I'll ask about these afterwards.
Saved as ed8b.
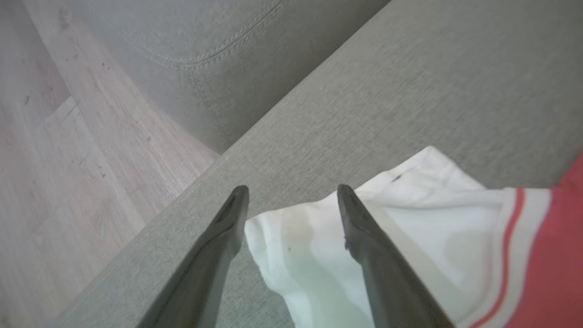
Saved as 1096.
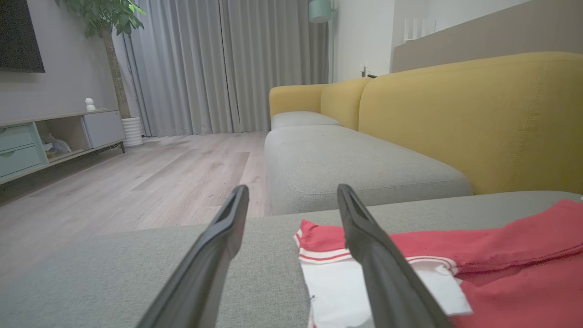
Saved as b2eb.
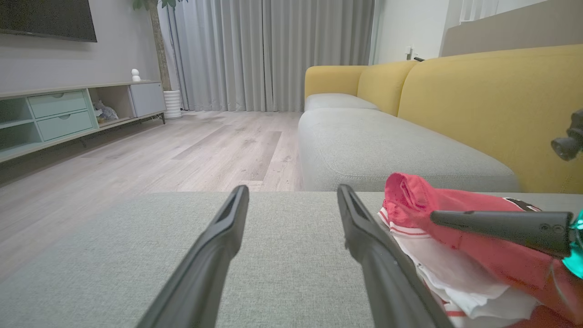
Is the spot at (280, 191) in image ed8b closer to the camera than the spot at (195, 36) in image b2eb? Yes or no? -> yes
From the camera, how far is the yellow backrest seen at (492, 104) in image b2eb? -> 0.734 metres
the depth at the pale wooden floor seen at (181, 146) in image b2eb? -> 1.862 metres
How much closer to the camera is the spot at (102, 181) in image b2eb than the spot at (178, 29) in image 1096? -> 1.815 metres
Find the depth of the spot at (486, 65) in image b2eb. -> 0.783 metres
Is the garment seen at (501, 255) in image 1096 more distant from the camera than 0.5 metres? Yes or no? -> no
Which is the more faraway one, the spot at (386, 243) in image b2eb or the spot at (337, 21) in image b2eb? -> the spot at (337, 21) in image b2eb
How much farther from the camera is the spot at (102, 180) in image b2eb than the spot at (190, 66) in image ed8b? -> 1.026 metres
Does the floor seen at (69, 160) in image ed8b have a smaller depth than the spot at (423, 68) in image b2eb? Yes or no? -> yes
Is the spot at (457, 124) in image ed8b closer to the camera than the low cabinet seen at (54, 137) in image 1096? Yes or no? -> yes
